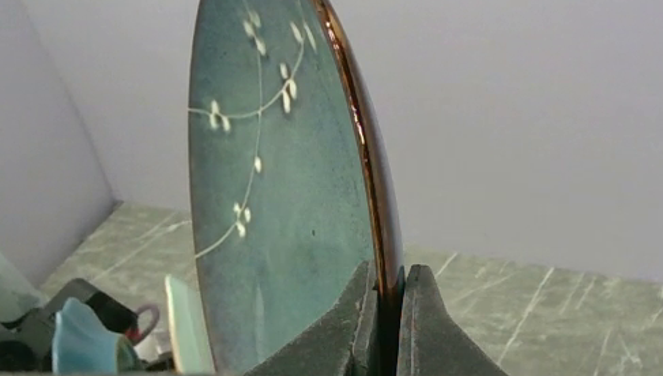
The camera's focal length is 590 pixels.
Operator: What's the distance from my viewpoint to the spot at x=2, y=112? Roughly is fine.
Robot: 954 mm
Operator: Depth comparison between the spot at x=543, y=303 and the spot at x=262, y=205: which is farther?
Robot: the spot at x=543, y=303
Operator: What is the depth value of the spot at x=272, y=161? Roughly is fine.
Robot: 237 mm
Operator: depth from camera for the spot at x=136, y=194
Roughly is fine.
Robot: 1141 mm
